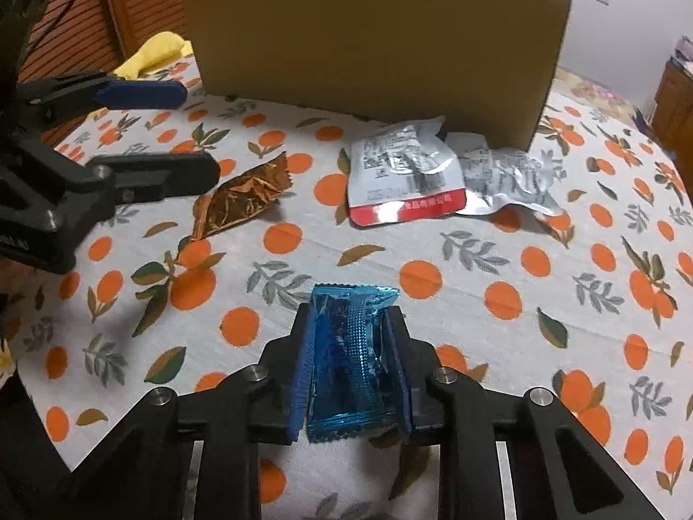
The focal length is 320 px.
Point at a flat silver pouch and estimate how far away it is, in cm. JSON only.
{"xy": [403, 177], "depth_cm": 17.3}
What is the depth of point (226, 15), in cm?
20.4
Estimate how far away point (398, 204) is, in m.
0.171
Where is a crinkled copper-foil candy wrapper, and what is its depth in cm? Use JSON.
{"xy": [241, 196], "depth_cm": 16.7}
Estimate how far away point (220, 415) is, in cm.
6.0
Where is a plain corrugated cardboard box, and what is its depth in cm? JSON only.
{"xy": [376, 45], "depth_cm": 18.4}
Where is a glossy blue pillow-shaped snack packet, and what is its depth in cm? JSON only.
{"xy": [346, 354], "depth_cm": 10.6}
